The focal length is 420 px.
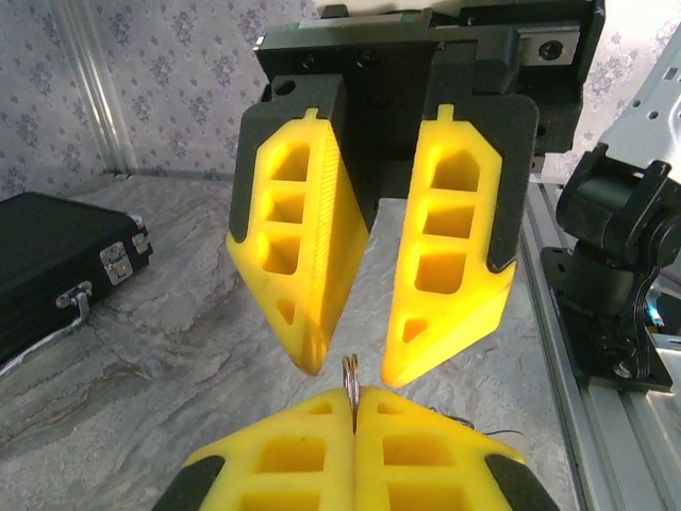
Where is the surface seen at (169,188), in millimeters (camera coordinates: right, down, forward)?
(-290, -111, 684)

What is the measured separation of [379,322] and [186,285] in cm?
21.7

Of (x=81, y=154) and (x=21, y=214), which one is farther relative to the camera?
(x=81, y=154)

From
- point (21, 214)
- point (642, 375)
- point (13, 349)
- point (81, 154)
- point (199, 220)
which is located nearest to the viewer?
point (642, 375)

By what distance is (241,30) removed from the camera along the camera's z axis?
0.645 metres

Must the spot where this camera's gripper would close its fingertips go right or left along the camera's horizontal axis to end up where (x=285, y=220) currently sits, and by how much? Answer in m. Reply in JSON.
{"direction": "left", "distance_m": 0.018}

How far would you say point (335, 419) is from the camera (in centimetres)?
7.5

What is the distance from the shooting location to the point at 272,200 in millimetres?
111

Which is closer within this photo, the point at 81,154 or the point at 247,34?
the point at 247,34

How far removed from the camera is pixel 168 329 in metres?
0.400

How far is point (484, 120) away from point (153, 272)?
1.527ft

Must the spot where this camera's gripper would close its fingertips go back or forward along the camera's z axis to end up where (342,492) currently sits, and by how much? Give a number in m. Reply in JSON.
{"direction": "back", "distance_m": 0.037}

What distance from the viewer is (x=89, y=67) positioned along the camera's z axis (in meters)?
0.717

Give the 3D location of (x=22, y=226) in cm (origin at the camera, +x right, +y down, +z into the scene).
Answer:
(-34.4, -3.2, 44.0)

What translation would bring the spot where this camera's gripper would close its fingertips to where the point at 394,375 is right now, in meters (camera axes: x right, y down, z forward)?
(0.010, -0.008, 0.001)

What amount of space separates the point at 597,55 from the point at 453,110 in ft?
2.000

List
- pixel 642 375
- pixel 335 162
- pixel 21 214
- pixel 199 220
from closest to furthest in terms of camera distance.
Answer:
pixel 335 162, pixel 642 375, pixel 21 214, pixel 199 220

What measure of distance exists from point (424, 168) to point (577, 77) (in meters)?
0.058

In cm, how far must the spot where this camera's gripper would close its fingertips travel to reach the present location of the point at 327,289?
3.2

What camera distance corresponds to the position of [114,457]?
290 mm

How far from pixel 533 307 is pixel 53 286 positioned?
45.7cm

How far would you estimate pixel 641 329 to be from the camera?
0.365m

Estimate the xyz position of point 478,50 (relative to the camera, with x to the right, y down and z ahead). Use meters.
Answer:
(0.032, -0.050, 0.100)

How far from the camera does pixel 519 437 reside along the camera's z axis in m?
0.297

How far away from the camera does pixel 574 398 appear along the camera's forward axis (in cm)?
32.2

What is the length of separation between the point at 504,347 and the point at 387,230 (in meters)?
0.232

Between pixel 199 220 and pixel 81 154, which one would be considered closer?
pixel 199 220
